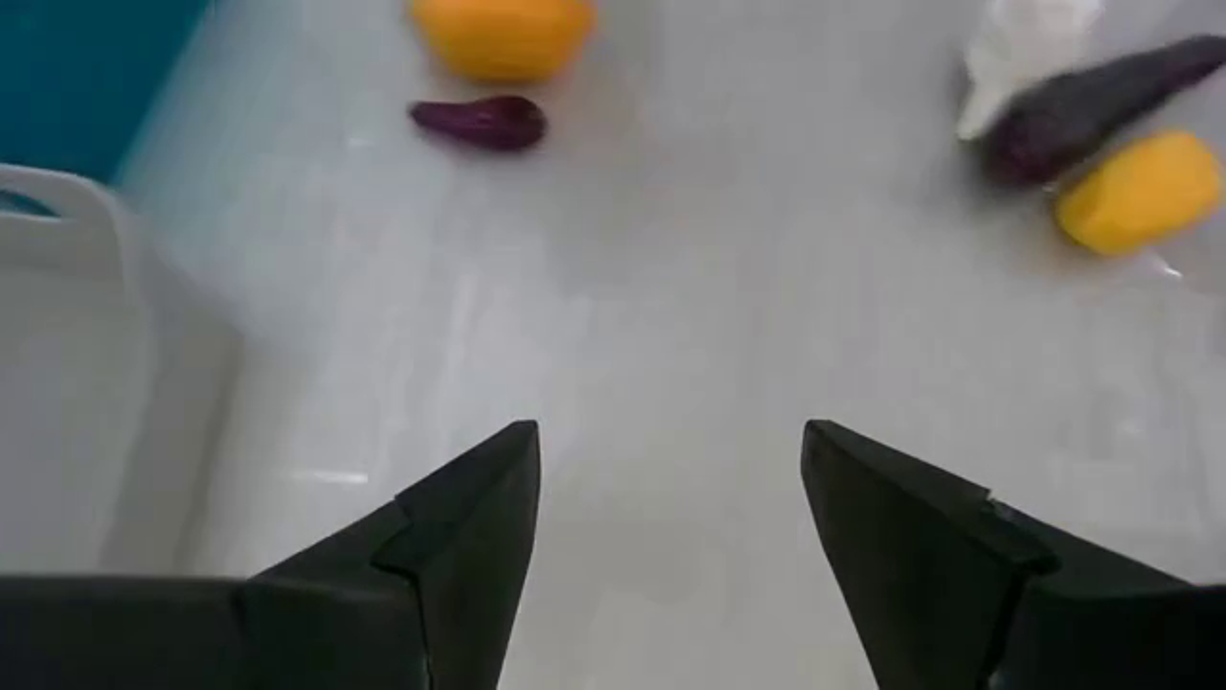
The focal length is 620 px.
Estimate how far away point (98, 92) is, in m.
0.24
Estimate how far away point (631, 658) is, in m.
0.23
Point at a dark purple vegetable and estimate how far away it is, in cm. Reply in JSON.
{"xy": [1066, 115], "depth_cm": 27.3}
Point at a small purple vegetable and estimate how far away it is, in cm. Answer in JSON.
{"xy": [500, 123], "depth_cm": 26.9}
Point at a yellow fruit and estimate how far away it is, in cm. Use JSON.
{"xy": [1152, 190], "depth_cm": 26.4}
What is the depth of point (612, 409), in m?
0.26
